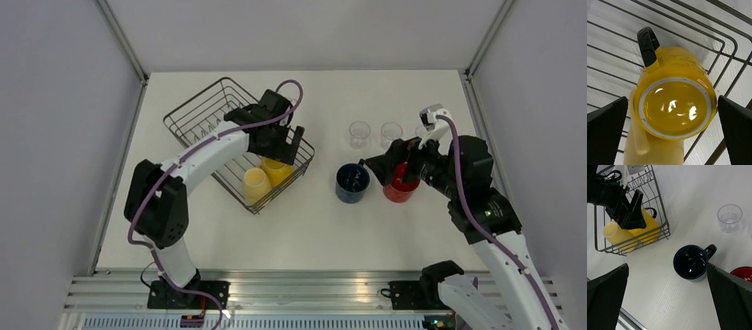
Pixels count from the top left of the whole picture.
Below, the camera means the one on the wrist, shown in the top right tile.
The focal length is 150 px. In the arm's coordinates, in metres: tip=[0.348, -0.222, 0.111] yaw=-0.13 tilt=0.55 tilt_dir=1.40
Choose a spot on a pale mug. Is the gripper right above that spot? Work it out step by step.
Pale mug: at (653, 153)
Going straight down, the gripper lands at: (671, 99)
Error right in the picture ≈ -0.019 m
Error up in the picture ≈ -0.054 m
Picture right, in the arm's axes = (cos(yaw), sin(yaw)) = (cos(-0.13), sin(-0.13)) = (0.992, -0.130)
Picture up, in the arm's axes = (-sin(yaw), cos(yaw)) = (0.130, 0.992)
Move = error right × picture right + error up × picture up = -0.019 × (0.992, -0.130) + (-0.054) × (0.130, 0.992) = (-0.026, -0.051) m
New position = tip + move = (0.348, -0.222) + (-0.026, -0.051) = (0.322, -0.273) m
Length of the move = √((-0.026)² + (-0.051)²) = 0.057 m
Lined up (within 0.02 m)? 0.057 ≥ 0.02, so no
